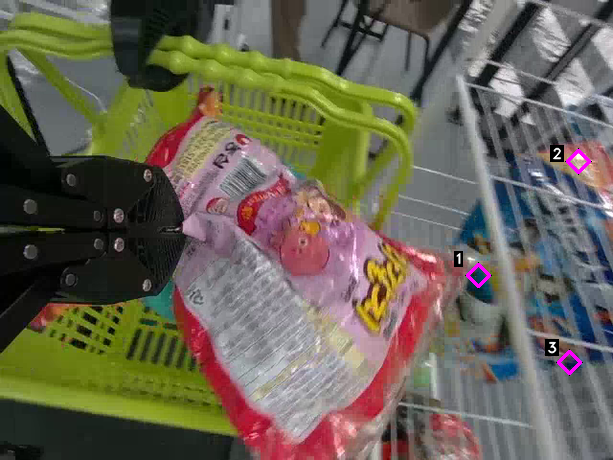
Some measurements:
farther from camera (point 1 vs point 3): Point 1
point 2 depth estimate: 47.2 cm
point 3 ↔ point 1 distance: 13.9 cm
